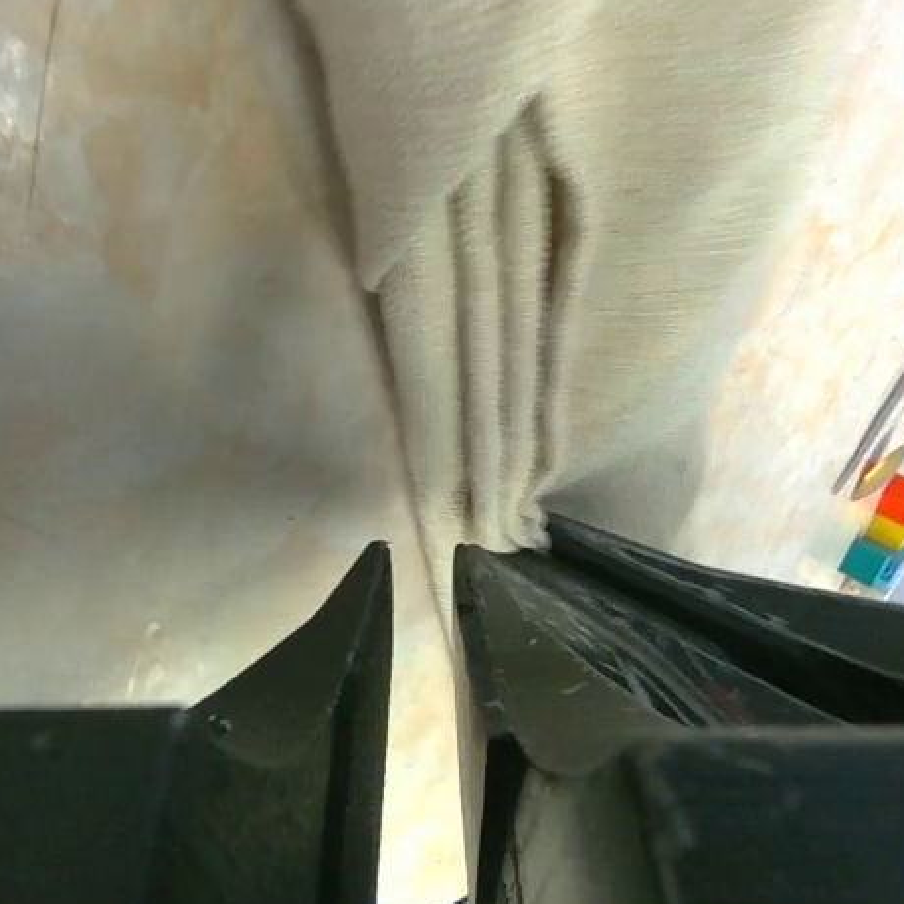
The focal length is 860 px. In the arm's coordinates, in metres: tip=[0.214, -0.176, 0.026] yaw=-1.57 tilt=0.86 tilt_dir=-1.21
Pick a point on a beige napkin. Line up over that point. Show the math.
Beige napkin: pixel (580, 117)
Spot straight below the gripper: (357, 525)
Gap right in the image: about 0.045 m
Gap up in the image: about 0.067 m
Image right, in the arm's axes = (cos(yaw), sin(yaw)) = (cos(-1.57), sin(-1.57)) = (0.001, -1.000)
Image up, in the arm's axes = (-sin(yaw), cos(yaw)) = (1.000, 0.001)
Move = gap right * image right + gap up * image up = 0.045 * (0.001, -1.000) + 0.067 * (1.000, 0.001) = (0.067, -0.045) m
Goal = tip + move = (0.214, -0.176) + (0.067, -0.045) = (0.281, -0.221) m
Distance to move = sqrt(0.067^2 + (-0.045)^2) = 0.081 m
Lined up before the move (within 0.02 m)? 0.081 >= 0.02, so no
